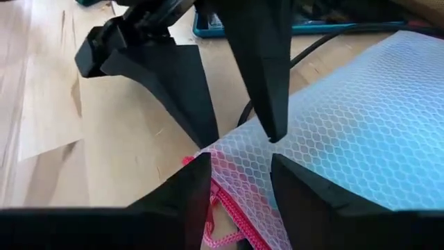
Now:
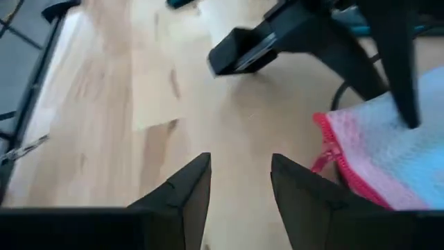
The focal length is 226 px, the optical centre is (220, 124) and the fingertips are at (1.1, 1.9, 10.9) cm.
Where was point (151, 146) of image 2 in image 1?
[41, 177]
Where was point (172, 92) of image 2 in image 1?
[73, 111]
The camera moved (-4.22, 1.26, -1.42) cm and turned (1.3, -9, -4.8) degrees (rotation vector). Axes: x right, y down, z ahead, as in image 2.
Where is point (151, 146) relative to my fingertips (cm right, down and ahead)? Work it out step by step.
In image 1: (41, 177)
Lens distortion: small
Corrected for the turn = (41, 177) rotated by (-1.3, 9, 4.8) degrees = (89, 164)
Shift in x = 89 - 151 = -62 px
Pixels from centre = 89 - 220 = -131 px
Depth = (focal length * move right - pixels from centre * move ahead) / shift = (226 * (-4.22) - (-131) * (-1.42)) / (-62) = (-953.72 - 186.02) / (-62) = -1139.74 / (-62) = 18.4 cm
Right of the camera = (x - centre x) * depth / focal length = (151 - 220) * 18.4 / 226 = -5.6 cm
Down from the camera = (y - centre y) * depth / focal length = (146 - 124) * 18.4 / 226 = 1.8 cm
From the fingertips = (right, down, depth) - fingertips = (-5.6, 1.8, 18.4) - (1.1, 1.9, 10.9) = (-6.7, -0.1, 7.5) cm
Between the fingers? no
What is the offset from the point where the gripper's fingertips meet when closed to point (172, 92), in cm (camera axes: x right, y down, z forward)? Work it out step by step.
In image 1: (73, 111)
Lens distortion: small
Corrected for the turn = (73, 111) rotated by (-1.3, 9, 4.8) degrees = (121, 107)
Shift in x = 121 - 172 = -51 px
Pixels from centre = 121 - 220 = -99 px
Depth = (focal length * move right - pixels from centre * move ahead) / shift = (226 * (-4.22) - (-99) * (-1.42)) / (-51) = (-953.72 - 140.58) / (-51) = -1094.3 / (-51) = 21.5 cm
Right of the camera = (x - centre x) * depth / focal length = (172 - 220) * 21.5 / 226 = -4.6 cm
Down from the camera = (y - centre y) * depth / focal length = (92 - 124) * 21.5 / 226 = -3.0 cm
From the fingertips = (right, down, depth) - fingertips = (-4.6, -3.0, 21.5) - (1.1, 1.9, 10.9) = (-5.7, -4.9, 10.6) cm
Between the fingers? no
